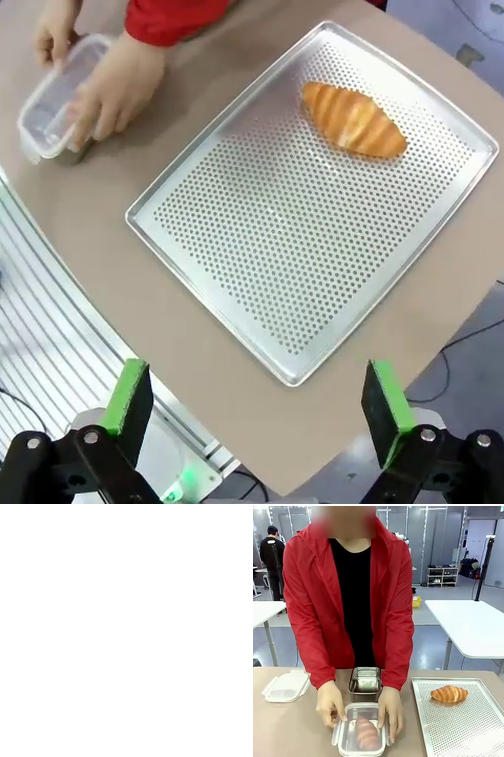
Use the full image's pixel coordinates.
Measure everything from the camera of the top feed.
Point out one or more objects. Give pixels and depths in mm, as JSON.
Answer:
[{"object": "perforated metal tray", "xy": [289, 241], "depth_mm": 450}]

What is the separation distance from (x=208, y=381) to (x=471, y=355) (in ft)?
3.804

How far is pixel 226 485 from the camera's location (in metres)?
1.274

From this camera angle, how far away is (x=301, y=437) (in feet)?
1.355

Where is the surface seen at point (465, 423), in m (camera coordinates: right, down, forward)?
(0.790, 0.634, 1.156)

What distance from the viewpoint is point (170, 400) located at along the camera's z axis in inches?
23.09

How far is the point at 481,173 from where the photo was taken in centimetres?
40.8

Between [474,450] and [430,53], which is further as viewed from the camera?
[430,53]

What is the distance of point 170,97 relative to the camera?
51.3 centimetres

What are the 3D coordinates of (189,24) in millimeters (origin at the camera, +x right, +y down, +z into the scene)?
(-72, -259, 378)

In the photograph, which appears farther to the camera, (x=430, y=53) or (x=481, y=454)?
(x=430, y=53)

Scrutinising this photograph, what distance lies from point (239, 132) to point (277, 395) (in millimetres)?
334

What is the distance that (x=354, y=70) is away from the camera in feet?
1.542

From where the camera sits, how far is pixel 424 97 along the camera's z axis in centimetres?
44.7

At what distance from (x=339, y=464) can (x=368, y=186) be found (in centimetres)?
119.4

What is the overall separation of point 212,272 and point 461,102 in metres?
0.406

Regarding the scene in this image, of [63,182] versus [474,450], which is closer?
[474,450]

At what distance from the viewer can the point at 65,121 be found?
0.505 metres
